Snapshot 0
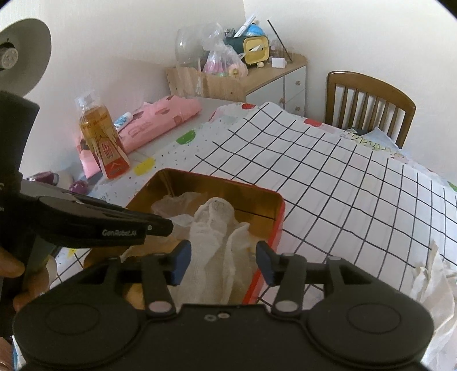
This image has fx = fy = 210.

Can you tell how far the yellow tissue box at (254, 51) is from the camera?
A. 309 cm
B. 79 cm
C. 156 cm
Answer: B
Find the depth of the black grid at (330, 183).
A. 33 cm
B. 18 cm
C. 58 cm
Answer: A
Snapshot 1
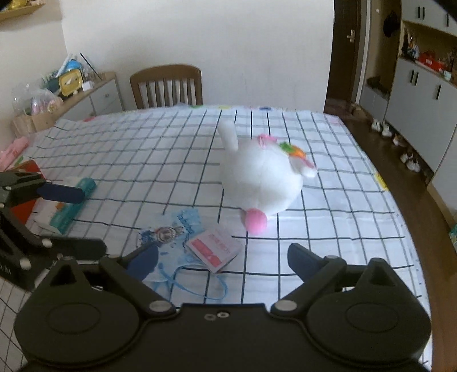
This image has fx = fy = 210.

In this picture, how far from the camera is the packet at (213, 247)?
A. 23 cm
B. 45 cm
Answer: A
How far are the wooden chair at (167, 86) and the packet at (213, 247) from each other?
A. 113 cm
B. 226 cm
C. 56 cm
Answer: A
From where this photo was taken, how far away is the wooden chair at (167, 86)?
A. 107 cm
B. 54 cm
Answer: A
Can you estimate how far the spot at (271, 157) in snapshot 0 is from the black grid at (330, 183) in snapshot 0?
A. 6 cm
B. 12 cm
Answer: B
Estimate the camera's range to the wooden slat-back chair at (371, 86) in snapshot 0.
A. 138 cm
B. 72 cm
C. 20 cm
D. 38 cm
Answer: B
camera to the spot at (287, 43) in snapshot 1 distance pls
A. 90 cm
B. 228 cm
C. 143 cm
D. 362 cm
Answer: A
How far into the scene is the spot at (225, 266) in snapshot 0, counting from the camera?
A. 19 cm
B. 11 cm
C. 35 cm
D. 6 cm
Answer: A
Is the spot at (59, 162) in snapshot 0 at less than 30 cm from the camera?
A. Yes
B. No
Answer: B
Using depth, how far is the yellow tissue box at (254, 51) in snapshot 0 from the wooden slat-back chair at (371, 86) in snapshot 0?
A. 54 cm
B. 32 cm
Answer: A
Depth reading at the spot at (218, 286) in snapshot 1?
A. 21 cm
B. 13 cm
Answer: A
